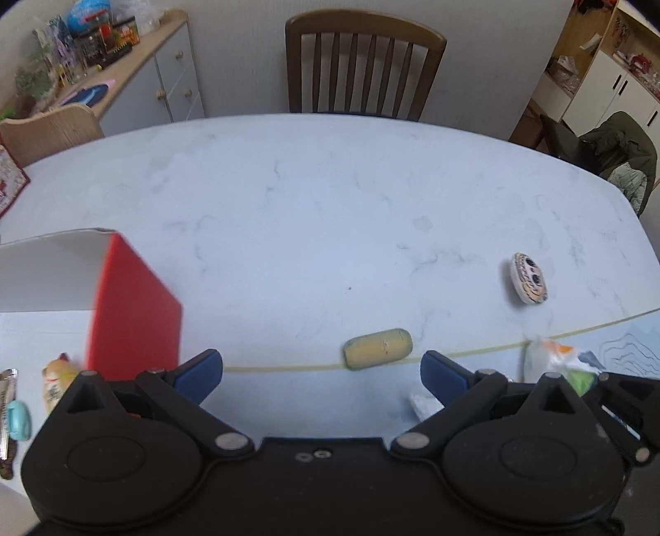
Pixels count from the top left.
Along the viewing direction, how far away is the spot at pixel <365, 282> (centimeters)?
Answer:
Around 26 cm
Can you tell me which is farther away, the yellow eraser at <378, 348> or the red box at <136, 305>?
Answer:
The yellow eraser
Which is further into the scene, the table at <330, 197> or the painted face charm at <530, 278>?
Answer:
The table
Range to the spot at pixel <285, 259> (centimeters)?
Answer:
Around 27 cm
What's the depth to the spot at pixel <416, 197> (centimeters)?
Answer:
Around 31 cm
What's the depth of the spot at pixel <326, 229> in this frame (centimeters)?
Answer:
Around 28 cm
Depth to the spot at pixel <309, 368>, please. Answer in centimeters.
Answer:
Around 23 cm
